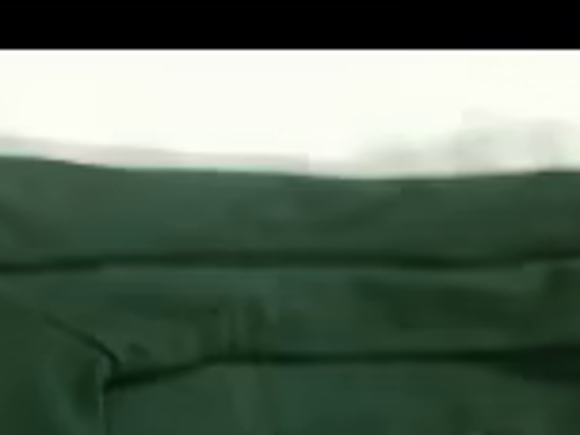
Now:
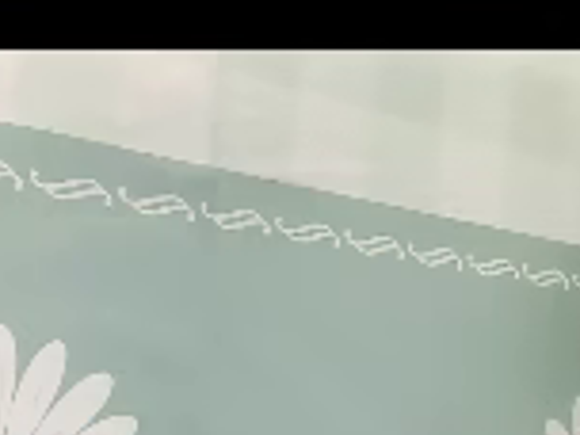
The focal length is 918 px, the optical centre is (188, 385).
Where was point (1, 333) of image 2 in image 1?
out of view
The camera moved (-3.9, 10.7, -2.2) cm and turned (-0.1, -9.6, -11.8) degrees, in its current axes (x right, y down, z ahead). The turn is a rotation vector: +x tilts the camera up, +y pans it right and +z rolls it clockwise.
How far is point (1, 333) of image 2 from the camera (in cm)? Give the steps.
Match in image 1: out of view, so can't triangulate
Estimated depth: about 32.8 cm
